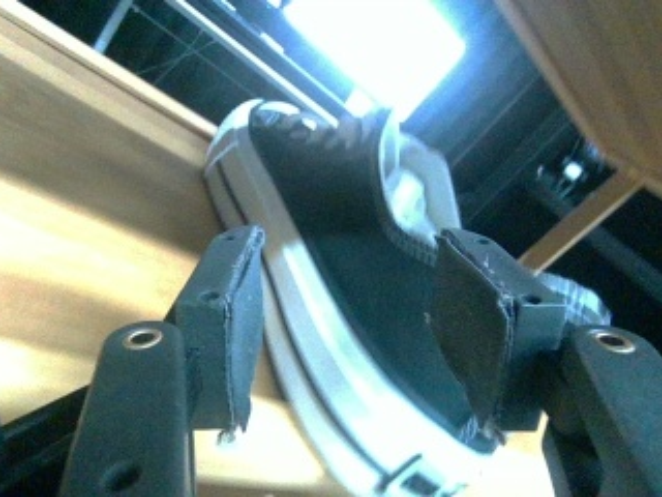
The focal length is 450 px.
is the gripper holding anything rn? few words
not clearly, jaws open around a shoe
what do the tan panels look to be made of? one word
wood
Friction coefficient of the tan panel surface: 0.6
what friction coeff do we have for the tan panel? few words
0.6
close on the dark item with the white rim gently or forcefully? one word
gently
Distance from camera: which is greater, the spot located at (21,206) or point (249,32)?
point (249,32)
